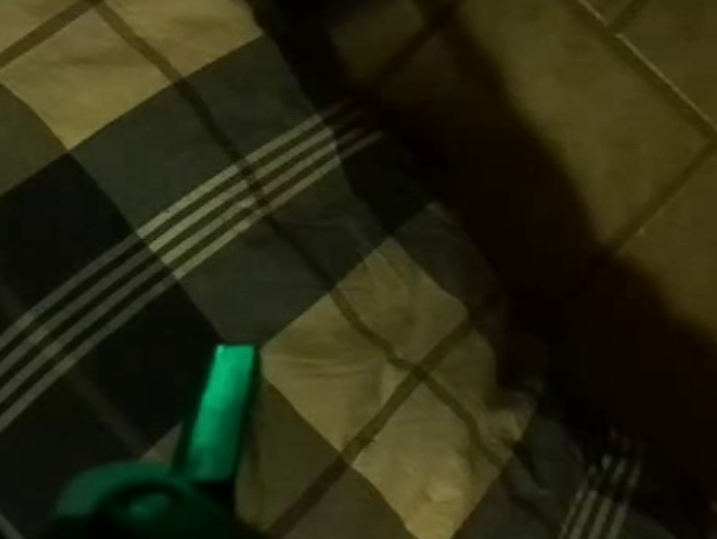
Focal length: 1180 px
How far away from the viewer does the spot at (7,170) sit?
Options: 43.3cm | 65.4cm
65.4cm
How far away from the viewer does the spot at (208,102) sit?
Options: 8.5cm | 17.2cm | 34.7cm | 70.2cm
70.2cm
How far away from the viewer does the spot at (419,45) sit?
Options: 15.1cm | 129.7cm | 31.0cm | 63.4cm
129.7cm
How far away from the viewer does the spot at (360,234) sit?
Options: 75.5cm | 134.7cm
75.5cm
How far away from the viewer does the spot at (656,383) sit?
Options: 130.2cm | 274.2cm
130.2cm
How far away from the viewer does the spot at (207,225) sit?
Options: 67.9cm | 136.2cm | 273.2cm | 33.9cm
67.9cm
